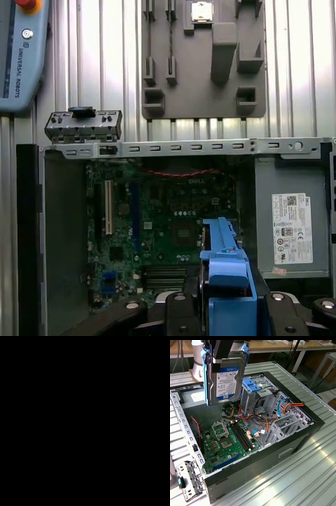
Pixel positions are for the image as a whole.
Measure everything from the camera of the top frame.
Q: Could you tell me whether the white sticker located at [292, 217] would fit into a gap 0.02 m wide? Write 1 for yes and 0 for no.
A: 0
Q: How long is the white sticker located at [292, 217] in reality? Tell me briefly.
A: It's 0.08 m long.
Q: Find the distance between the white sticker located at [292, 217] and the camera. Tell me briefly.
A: Somewhere near 0.31 m.
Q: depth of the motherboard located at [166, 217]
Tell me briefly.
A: 0.45 m or so.
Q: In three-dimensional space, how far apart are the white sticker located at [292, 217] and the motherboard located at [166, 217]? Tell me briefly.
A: Roughly 0.22 m in a straight line.
